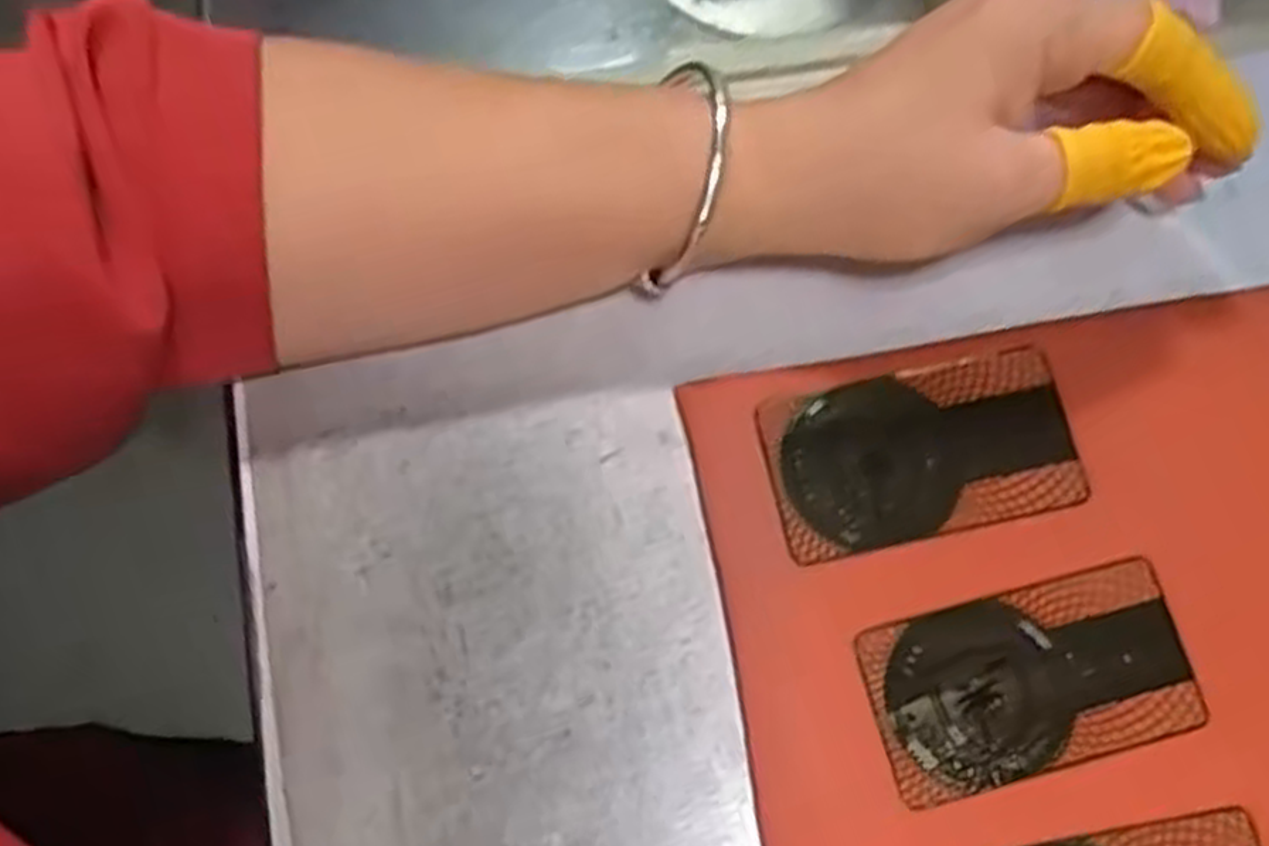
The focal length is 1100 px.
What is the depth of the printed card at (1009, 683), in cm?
29.0
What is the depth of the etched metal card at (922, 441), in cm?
30.5
